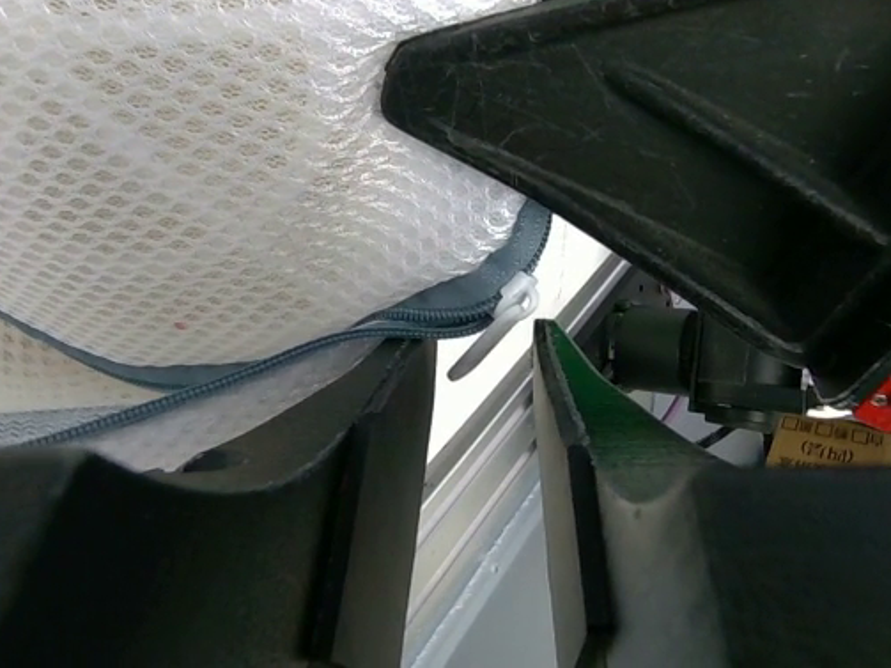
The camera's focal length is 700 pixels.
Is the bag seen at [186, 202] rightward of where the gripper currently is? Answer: no
